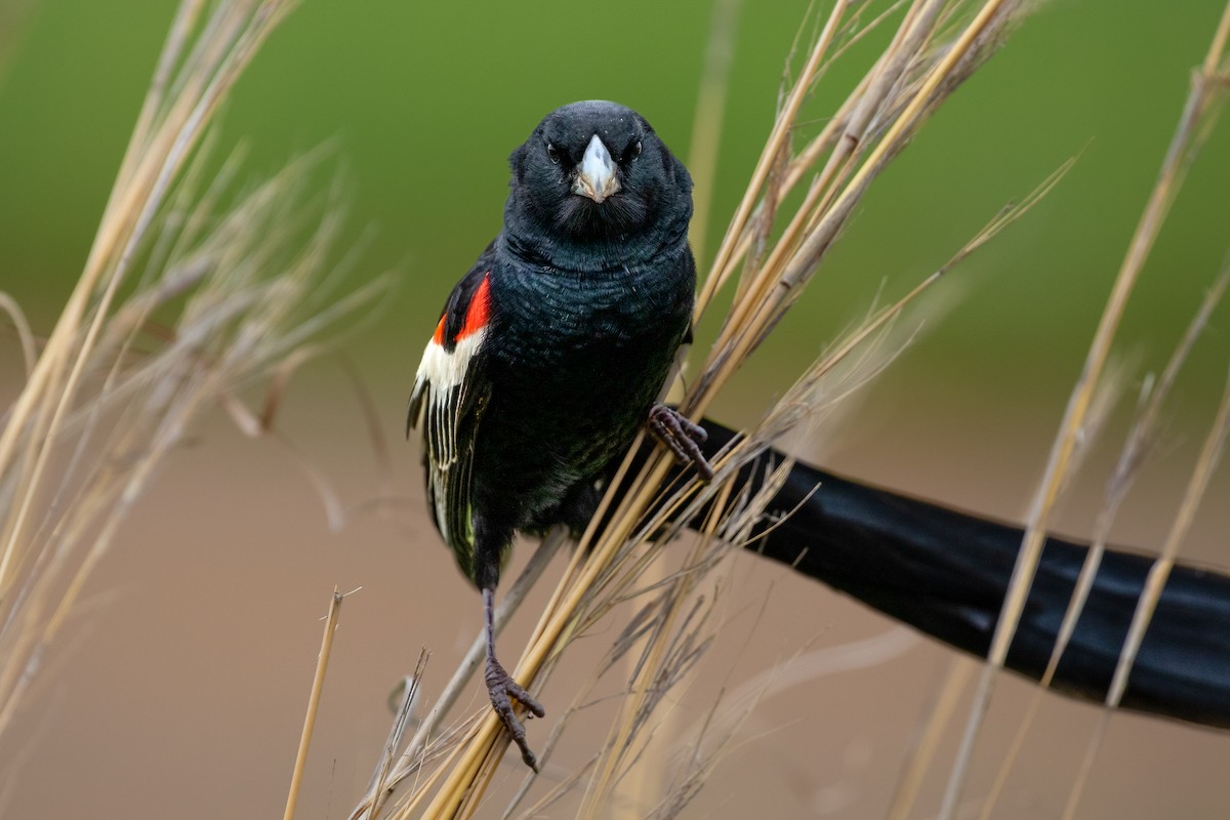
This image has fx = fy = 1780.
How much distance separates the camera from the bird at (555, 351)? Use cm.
34 cm.
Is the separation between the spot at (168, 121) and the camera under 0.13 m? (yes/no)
No.
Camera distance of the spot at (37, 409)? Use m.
0.30 m.
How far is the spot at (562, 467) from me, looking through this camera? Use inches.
14 in.
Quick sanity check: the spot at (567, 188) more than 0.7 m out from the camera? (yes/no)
No.
